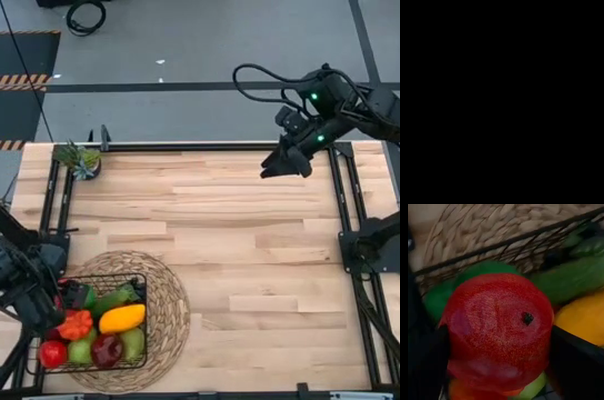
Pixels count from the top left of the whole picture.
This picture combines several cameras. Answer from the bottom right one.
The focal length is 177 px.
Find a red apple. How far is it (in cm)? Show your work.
Position in the image: (497, 329)
Endpoints: (450, 336), (549, 336)
Apparent size = 549 - 450 = 99 px
Actual size ≈ 5.4 cm
Depth = focal length × actual size / apparent size = 177 × 5.4 / 99 = 9.7 cm
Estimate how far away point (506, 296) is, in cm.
9.6
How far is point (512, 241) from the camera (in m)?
0.170
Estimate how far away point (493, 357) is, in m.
0.090
